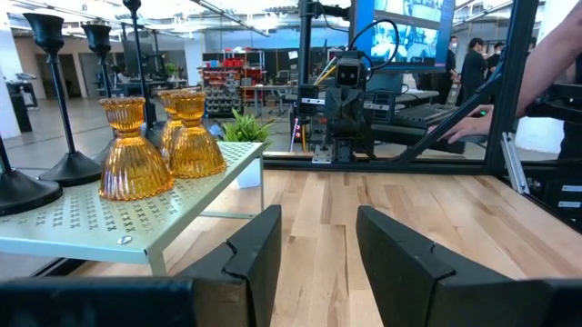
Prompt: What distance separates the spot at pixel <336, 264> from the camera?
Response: Around 1.2 ft.

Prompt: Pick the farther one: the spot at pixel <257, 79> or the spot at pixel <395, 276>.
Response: I'd go with the spot at pixel <257, 79>.

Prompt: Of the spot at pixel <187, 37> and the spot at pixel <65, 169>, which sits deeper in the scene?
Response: The spot at pixel <187, 37> is further.

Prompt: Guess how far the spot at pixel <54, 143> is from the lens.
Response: Somewhere near 10.6 ft.

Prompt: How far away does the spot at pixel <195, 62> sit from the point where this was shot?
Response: Looks like 12.8 ft.

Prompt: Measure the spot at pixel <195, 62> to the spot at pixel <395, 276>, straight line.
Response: Roughly 14.1 ft.

